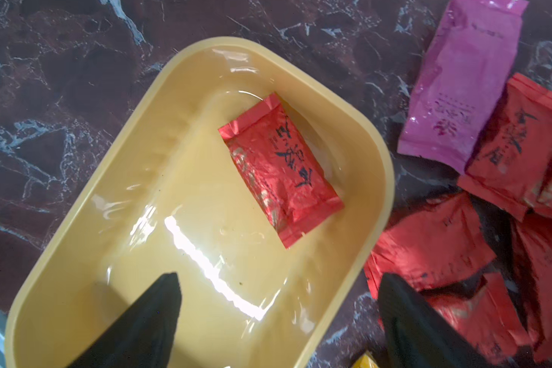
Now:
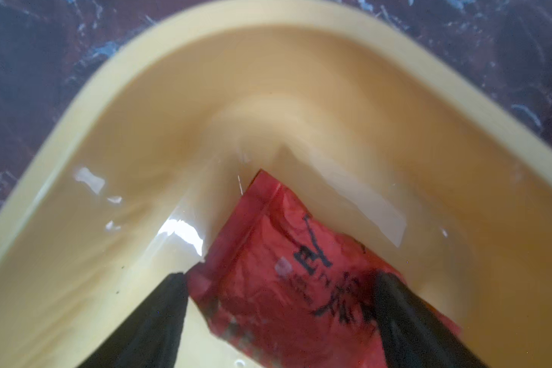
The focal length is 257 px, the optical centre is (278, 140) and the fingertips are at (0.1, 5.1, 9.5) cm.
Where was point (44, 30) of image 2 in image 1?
[124, 58]
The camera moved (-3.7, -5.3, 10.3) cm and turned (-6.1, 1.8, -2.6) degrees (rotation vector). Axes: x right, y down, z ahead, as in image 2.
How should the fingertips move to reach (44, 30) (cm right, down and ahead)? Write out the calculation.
Match in image 1: (124, 58)
Lens distortion: small
Corrected for the turn = (124, 58) rotated by (6.1, -1.8, 2.6) degrees = (111, 17)
Shift in x = 111 − 44 = 67 px
Pixels from centre = 111 − 278 = -167 px
Depth = (focal length × move right − pixels from centre × move ahead) / shift = (257 × (-3.7) − (-167) × 10.3) / 67 = (-950.9 − (-1720.1)) / 67 = 769.2 / 67 = 11.5 cm
Right of the camera ≈ -10.5 cm
Down from the camera ≈ -4.6 cm
From the fingertips = (right, down, depth) − fingertips = (-10.5, -4.6, 11.5) − (0.1, 5.1, 9.5) = (-10.6, -9.7, 2.0) cm
If I closed now, would that point be between the fingertips? no
